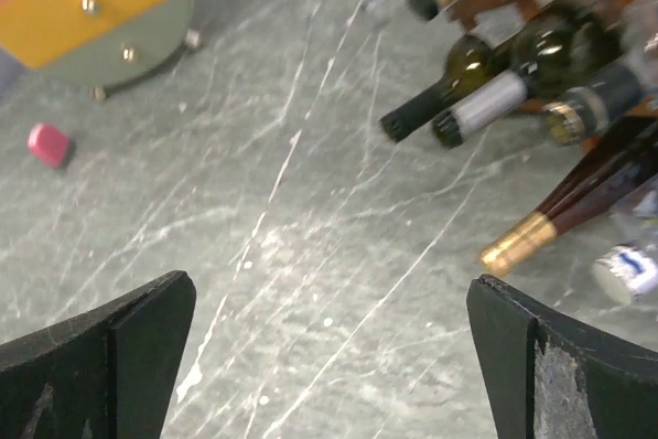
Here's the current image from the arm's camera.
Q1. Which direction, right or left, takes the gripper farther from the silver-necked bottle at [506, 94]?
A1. left

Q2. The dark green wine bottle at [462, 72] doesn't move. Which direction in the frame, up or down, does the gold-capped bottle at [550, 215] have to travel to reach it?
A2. up

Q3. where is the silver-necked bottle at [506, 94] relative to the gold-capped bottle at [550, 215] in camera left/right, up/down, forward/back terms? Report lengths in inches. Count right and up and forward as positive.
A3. [-2.0, 3.5, -1.6]

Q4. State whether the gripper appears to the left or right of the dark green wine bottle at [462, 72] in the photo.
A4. left

